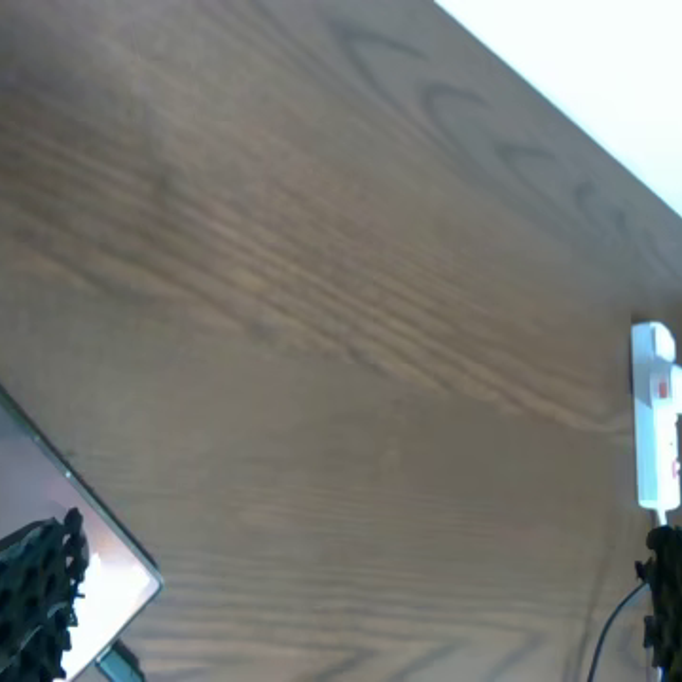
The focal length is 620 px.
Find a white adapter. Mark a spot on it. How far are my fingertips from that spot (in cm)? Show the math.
Where the fingertips would meet: at (372, 560), depth: about 9.5 cm
White adapter: at (665, 389), depth: about 65.8 cm
Ahead = object depth - fingertip depth = 65.8 - 9.5 = 56.3 cm
Right of the fingertips: about 30.9 cm
Down from the fingertips: about 1.7 cm
Straight-line distance = sqrt(ahead^2 + right^2 + down^2) = sqrt(56.3^2 + 30.9^2 + 1.7^2) = 64.2 cm
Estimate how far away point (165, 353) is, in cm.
33.1
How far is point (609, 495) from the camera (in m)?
0.627
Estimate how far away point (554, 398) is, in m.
0.583
